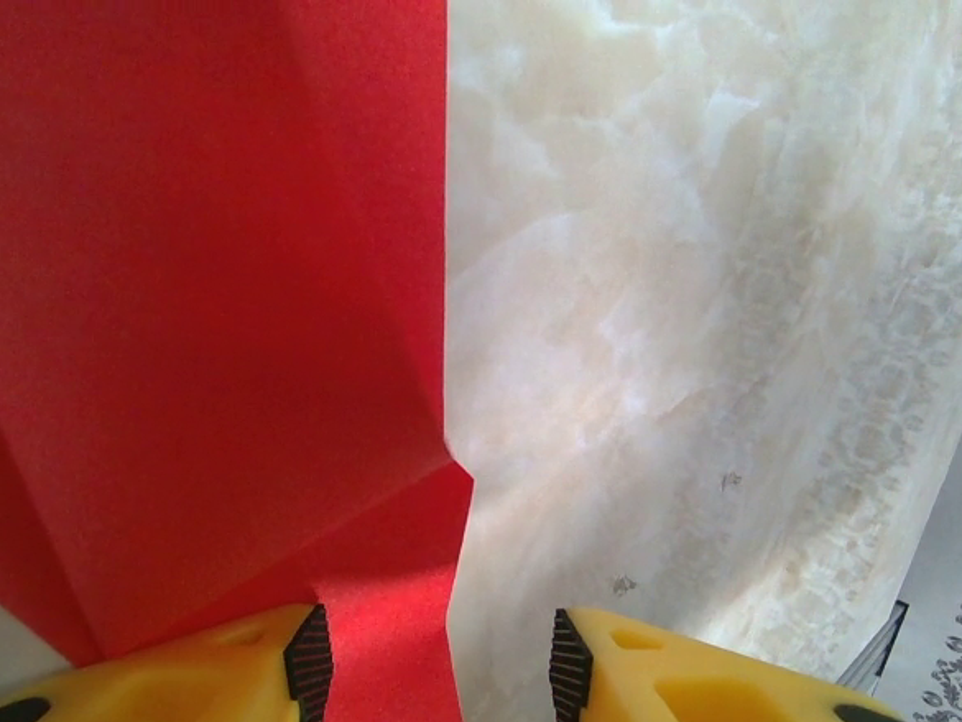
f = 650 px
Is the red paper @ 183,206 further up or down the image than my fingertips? up
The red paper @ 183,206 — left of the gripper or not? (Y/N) Y
